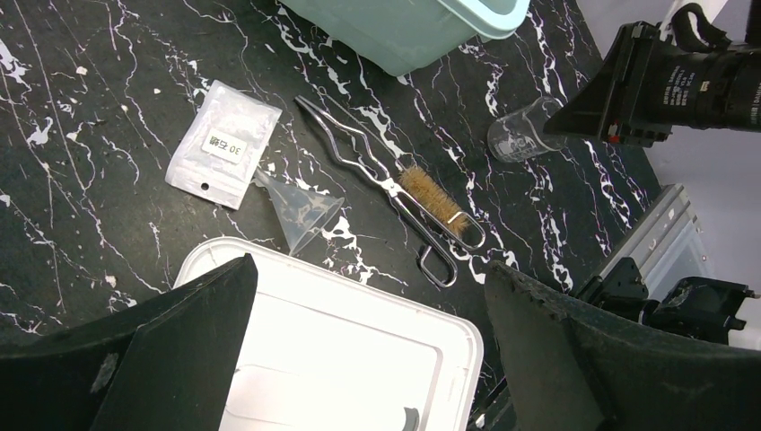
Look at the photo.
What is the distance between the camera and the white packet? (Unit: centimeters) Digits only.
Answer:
30.3
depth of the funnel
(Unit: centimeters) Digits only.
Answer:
34.3
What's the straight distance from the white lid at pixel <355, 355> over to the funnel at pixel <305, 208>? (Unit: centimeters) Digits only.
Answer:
13.8
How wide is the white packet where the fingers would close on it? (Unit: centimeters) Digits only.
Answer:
5.8
